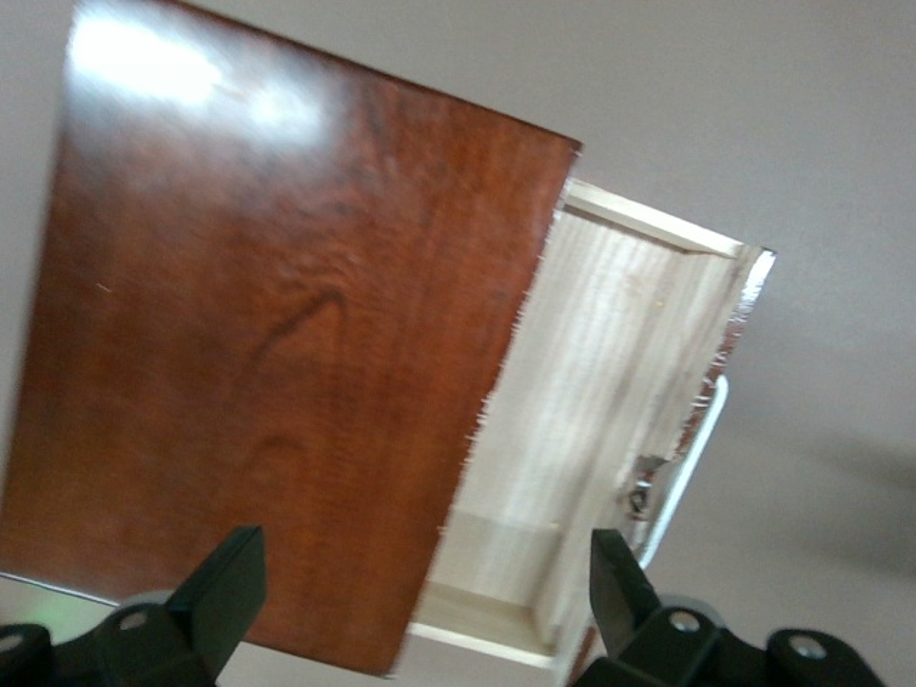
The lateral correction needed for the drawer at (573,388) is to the right.
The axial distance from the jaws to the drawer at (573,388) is 23.7 centimetres.
